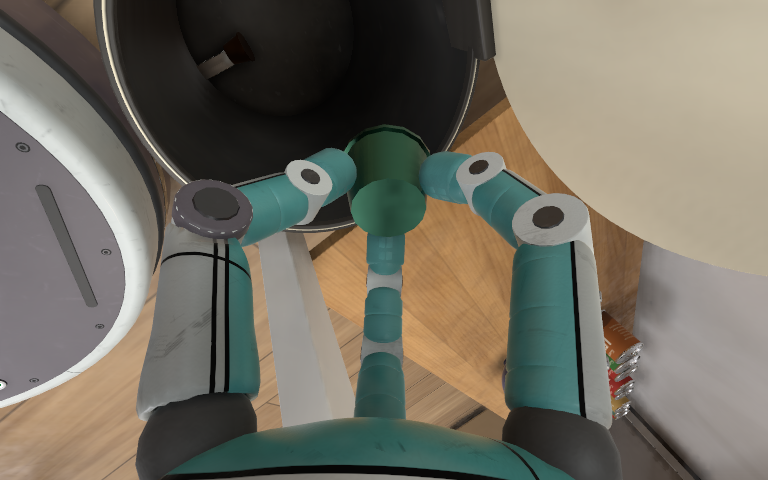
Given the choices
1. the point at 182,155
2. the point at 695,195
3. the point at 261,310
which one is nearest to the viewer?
the point at 695,195

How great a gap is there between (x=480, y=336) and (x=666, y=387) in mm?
1133

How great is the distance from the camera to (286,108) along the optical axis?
0.52m

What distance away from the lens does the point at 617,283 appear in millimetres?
757

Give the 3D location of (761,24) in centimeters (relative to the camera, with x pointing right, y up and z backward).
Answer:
(12.4, 7.1, -10.5)

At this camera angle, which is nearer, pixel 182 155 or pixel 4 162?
pixel 182 155

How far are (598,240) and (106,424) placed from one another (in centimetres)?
125.2

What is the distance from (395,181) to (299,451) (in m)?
0.08

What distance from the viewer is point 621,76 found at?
0.16 meters

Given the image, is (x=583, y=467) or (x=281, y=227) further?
(x=281, y=227)

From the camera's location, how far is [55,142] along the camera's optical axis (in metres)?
0.27

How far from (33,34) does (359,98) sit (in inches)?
12.94

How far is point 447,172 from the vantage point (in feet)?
0.32

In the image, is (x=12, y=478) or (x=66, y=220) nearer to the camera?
(x=66, y=220)

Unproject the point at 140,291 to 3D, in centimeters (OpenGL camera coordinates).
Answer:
(-29.1, -6.2, -38.3)

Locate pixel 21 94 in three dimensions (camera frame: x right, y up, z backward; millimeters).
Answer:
(-282, 113, -249)

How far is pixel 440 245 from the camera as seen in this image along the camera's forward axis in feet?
1.44

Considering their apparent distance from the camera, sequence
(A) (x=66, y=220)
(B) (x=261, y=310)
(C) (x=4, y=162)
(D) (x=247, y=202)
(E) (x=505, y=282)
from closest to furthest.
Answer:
(D) (x=247, y=202), (C) (x=4, y=162), (A) (x=66, y=220), (E) (x=505, y=282), (B) (x=261, y=310)

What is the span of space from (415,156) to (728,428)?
1.52 m

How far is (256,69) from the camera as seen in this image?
1.547 ft

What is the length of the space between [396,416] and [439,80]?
0.954 feet

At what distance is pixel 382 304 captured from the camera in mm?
120

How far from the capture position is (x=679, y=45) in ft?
0.42
